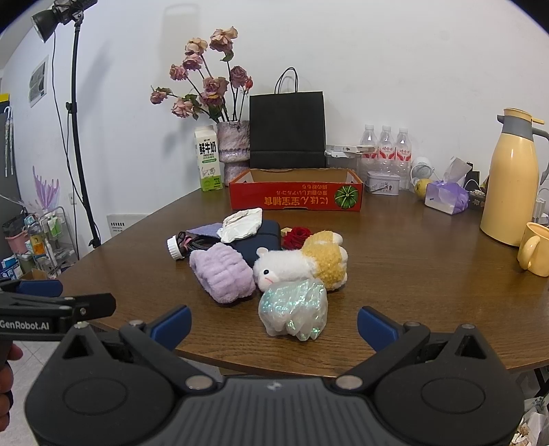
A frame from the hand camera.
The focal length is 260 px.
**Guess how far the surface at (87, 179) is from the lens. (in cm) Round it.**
Approximately 120 centimetres.

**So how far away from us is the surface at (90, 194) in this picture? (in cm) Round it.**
Its depth is about 124 centimetres.

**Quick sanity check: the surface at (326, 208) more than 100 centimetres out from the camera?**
no

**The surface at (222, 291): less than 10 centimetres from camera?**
no

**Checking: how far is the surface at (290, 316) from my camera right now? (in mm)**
Its depth is about 221 millimetres.

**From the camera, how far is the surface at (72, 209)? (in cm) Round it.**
Estimated at 136 centimetres.

